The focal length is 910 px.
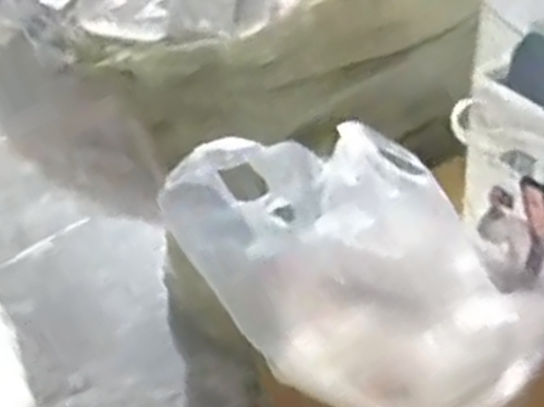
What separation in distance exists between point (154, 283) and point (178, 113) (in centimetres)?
78.1

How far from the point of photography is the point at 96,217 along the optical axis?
225.1 centimetres

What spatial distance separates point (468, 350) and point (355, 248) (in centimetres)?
21.4

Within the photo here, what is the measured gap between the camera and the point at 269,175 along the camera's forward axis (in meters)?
1.03

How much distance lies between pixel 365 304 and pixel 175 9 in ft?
1.89

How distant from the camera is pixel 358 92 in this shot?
56.50 inches

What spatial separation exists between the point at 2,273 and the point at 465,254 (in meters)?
1.34

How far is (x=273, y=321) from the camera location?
1.12 metres

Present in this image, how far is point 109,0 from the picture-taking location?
1394mm

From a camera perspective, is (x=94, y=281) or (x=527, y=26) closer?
(x=527, y=26)

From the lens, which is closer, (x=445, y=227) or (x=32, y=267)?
(x=445, y=227)

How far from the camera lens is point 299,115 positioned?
4.601 ft

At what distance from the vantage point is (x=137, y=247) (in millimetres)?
2212

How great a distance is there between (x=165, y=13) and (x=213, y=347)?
0.81 m

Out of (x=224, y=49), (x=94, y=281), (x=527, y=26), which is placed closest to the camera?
(x=527, y=26)

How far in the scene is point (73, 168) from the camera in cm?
282.6

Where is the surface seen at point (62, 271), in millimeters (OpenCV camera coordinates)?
(-493, 162, 2178)

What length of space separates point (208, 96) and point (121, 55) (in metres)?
0.14

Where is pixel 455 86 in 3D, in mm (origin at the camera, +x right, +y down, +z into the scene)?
(298, -190, 1460)

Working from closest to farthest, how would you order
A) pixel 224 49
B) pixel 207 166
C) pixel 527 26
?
pixel 207 166
pixel 527 26
pixel 224 49

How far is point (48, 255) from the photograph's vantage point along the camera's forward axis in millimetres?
2195

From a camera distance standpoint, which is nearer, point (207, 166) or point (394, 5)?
point (207, 166)

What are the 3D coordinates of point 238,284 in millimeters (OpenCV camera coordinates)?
(-40, 99, 1104)
